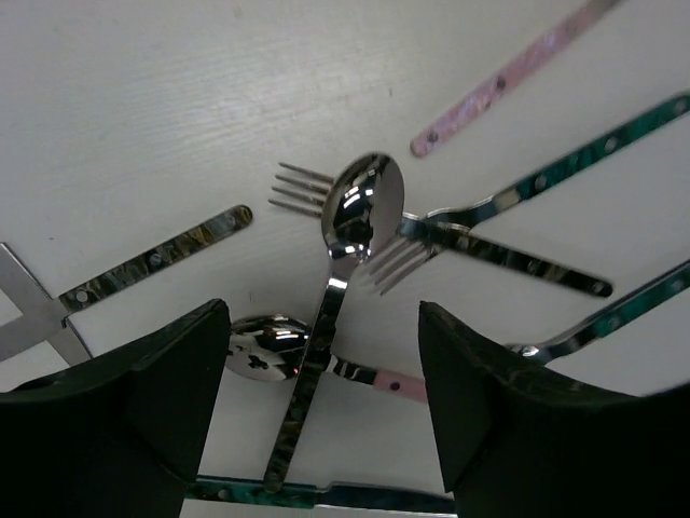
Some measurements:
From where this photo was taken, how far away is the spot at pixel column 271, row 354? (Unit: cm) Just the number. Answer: 23.7
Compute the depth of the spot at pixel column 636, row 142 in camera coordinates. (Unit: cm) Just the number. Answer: 24.7
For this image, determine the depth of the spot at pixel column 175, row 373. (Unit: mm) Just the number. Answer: 103
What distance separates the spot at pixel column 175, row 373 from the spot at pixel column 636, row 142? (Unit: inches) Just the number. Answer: 11.0
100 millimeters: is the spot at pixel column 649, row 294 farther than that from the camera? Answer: Yes
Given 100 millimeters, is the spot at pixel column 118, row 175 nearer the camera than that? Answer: No
